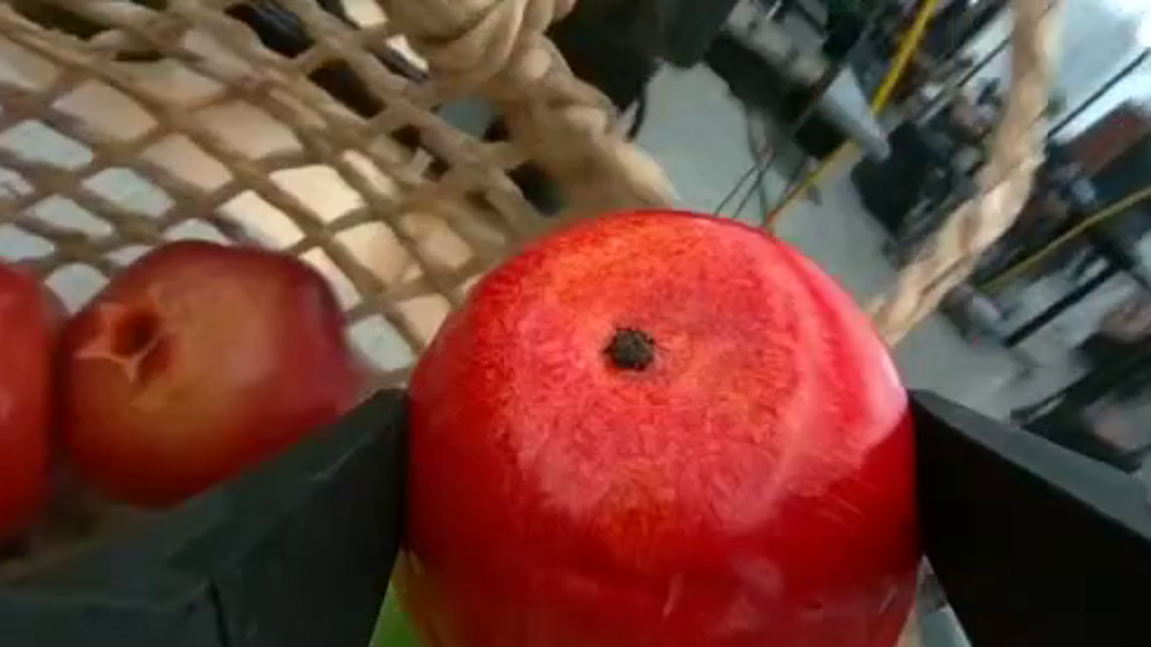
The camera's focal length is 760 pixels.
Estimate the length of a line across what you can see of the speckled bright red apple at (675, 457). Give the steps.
Physical size ≈ 6.4 cm
Edges: (409, 457), (915, 457)
Size in the image = 915 - 409 = 506 px
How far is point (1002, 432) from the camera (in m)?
0.09
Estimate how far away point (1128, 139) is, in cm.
422.3
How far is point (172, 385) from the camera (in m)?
0.19
